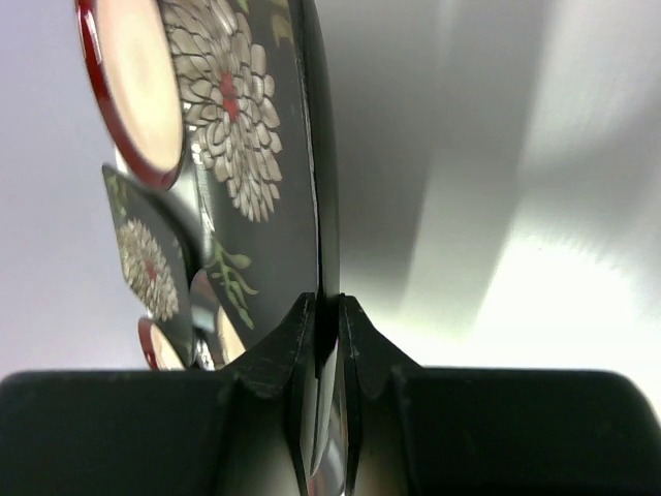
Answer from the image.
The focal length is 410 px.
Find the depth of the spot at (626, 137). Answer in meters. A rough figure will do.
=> ~0.13 m
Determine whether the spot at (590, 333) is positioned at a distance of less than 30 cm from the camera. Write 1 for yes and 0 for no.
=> 1
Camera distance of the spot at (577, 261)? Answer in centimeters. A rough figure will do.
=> ~15 cm
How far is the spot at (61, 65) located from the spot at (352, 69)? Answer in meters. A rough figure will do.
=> ~0.42 m
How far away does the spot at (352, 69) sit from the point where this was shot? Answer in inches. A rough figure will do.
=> ~8 in
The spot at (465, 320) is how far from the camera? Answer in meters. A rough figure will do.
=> ~0.20 m
